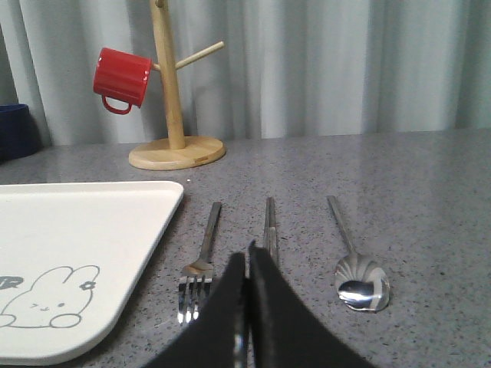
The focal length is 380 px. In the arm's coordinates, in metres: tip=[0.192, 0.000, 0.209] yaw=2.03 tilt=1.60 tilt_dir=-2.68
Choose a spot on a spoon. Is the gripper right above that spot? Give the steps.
Spoon: at (362, 285)
Spot straight below the gripper: below the image
Offset right in the image ~ 0.071 m
Offset up in the image ~ 0.122 m
Image right, in the arm's axes = (cos(yaw), sin(yaw)) = (cos(2.03), sin(2.03)) = (-0.443, 0.896)
Image up, in the arm's axes = (-sin(yaw), cos(yaw)) = (-0.896, -0.443)
Move = offset right * image right + offset up * image up = 0.071 * (-0.443, 0.896) + 0.122 * (-0.896, -0.443) = (-0.141, 0.010) m
New position = tip + move = (0.192, 0.000) + (-0.141, 0.010) = (0.051, 0.010) m
Length of the move = sqrt((-0.141)**2 + 0.010**2) = 0.141 m
Lined up (within 0.02 m)? 0.141 >= 0.02, so no
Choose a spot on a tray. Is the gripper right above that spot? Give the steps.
Tray: at (79, 241)
Spot straight below the gripper: below the image
Offset right in the image ~ -0.164 m
Offset up in the image ~ 0.212 m
Image right, in the arm's axes = (cos(yaw), sin(yaw)) = (cos(2.03), sin(2.03)) = (-0.443, 0.896)
Image up, in the arm's axes = (-sin(yaw), cos(yaw)) = (-0.896, -0.443)
Move = offset right * image right + offset up * image up = -0.164 * (-0.443, 0.896) + 0.212 * (-0.896, -0.443) = (-0.117, -0.241) m
New position = tip + move = (0.192, 0.000) + (-0.117, -0.241) = (0.075, -0.241) m
Length of the move = sqrt((-0.117)**2 + (-0.241)**2) = 0.268 m
Lined up (within 0.02 m)? 0.268 >= 0.02, so no
